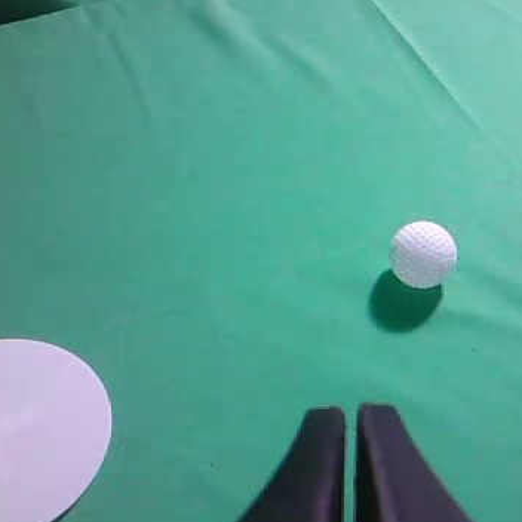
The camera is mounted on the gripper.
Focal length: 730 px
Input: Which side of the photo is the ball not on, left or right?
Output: left
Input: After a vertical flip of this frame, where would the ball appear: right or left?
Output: right
